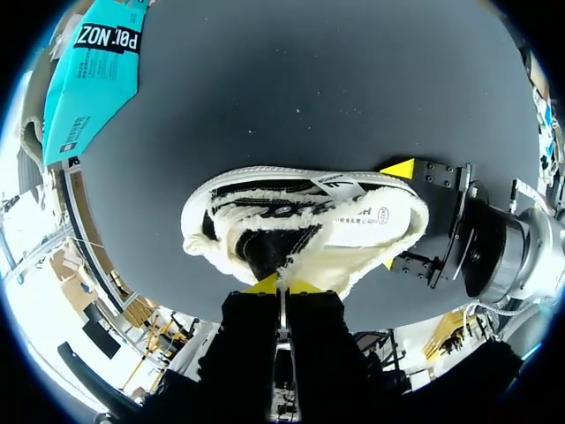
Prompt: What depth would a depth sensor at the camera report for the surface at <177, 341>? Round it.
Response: 149 centimetres.

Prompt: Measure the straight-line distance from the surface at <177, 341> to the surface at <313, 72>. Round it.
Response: 252 centimetres.

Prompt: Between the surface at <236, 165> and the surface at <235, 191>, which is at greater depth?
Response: The surface at <236, 165>.

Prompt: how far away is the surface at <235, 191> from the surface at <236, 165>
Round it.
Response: 5 centimetres.

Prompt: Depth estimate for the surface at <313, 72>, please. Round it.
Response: 15 centimetres.

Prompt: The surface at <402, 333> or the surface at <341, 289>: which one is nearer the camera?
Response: The surface at <341, 289>.

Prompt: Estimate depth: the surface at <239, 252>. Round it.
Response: 14 centimetres.

